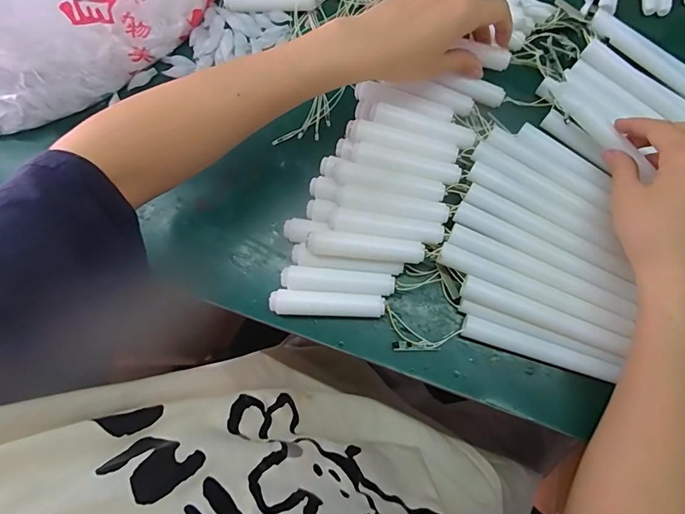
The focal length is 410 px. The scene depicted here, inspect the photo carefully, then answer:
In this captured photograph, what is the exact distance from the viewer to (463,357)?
1.032 ft

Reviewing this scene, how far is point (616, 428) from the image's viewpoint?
254 millimetres

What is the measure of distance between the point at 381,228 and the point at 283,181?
11.2 centimetres

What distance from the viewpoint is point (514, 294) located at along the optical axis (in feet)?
0.999

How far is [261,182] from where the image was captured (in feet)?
1.255

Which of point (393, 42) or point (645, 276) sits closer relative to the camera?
point (645, 276)

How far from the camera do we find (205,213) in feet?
1.236

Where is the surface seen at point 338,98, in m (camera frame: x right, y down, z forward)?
(-0.003, -0.149, 0.388)

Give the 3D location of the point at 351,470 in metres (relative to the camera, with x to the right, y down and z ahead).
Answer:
(0.008, 0.182, 0.358)

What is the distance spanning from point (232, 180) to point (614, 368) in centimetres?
34.5

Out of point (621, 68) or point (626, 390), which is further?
point (621, 68)

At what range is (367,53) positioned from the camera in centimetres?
29.2

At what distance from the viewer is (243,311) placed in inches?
13.60

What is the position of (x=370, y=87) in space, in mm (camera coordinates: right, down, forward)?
(26, -152, 366)

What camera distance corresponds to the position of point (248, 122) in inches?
11.82

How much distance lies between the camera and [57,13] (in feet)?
1.235

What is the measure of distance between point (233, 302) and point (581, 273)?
27.4cm

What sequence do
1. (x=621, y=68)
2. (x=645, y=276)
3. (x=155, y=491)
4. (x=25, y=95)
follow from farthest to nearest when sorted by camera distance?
(x=25, y=95), (x=621, y=68), (x=645, y=276), (x=155, y=491)

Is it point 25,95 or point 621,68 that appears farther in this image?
point 25,95

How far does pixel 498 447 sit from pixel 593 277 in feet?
1.050

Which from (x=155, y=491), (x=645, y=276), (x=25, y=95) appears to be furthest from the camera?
(x=25, y=95)

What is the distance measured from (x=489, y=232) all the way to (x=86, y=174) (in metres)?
0.278

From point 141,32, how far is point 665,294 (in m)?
0.479
